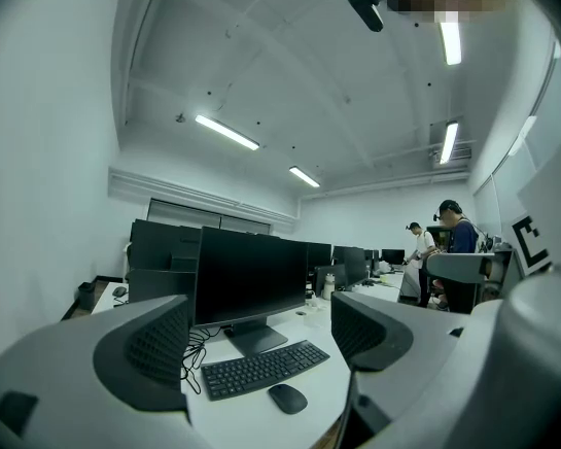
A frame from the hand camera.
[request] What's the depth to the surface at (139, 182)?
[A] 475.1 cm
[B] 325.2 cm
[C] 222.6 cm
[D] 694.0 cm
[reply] C
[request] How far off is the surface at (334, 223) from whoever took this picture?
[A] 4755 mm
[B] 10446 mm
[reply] A
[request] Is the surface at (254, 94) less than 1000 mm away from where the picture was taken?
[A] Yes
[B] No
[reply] B
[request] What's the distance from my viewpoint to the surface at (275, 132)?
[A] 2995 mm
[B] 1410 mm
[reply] A
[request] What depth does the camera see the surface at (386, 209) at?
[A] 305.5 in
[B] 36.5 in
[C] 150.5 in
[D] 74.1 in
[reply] C
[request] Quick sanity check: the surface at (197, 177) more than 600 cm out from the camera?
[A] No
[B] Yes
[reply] A
